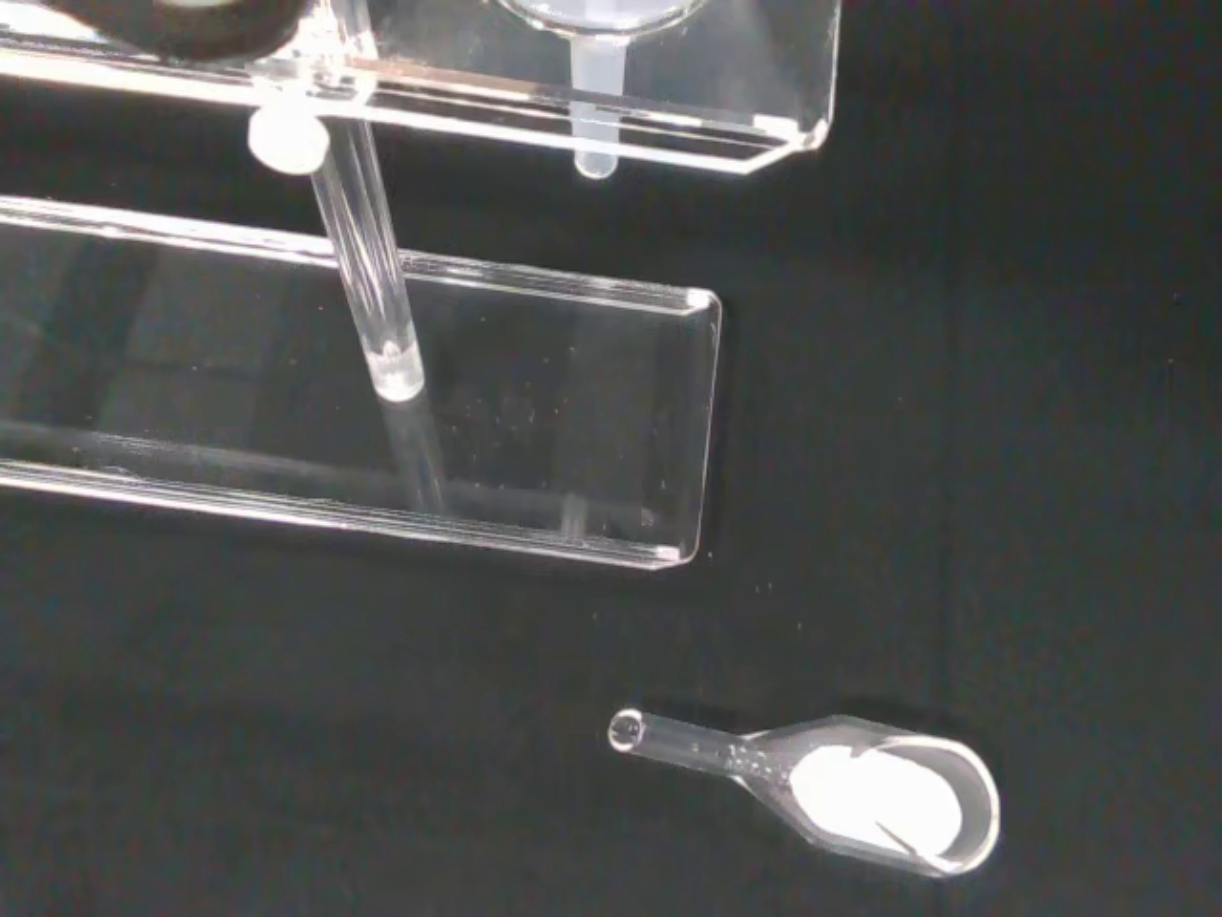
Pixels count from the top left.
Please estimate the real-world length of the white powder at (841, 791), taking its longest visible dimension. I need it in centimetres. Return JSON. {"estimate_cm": 4.6}
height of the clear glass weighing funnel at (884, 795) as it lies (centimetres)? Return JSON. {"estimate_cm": 1.6}
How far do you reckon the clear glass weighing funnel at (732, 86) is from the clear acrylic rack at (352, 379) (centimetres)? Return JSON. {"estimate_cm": 21.3}
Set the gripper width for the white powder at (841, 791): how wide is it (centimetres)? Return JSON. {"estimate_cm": 2.4}
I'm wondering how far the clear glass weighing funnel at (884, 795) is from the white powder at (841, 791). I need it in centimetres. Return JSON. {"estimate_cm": 1.2}
